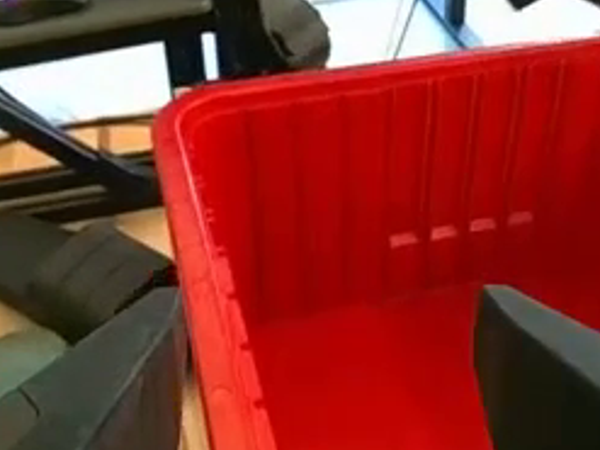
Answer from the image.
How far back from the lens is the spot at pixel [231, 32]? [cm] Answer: The camera is 69.1 cm from the spot at pixel [231, 32].
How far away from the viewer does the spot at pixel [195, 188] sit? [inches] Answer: Roughly 16.4 in from the viewpoint.
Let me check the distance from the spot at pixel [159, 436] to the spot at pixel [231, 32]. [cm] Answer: Close to 63.1 cm.
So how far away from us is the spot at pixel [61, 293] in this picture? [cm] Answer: Looks like 60.0 cm.
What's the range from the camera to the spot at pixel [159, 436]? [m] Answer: That's 0.091 m.
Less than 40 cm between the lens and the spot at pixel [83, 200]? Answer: No
